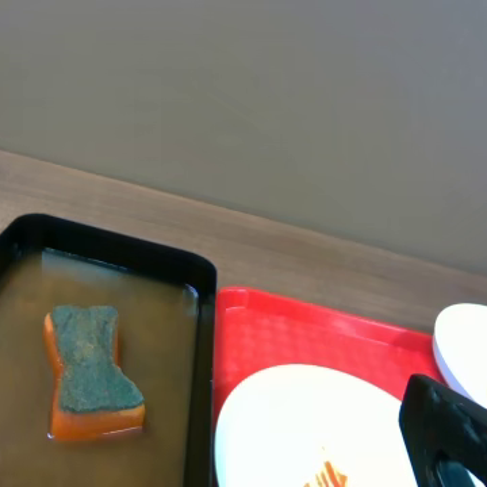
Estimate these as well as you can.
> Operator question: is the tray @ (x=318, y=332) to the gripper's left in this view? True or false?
false
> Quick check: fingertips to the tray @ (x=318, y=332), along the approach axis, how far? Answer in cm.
Around 27.1 cm forward.
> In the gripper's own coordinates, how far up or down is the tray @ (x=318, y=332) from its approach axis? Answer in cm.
Move 18.9 cm down.
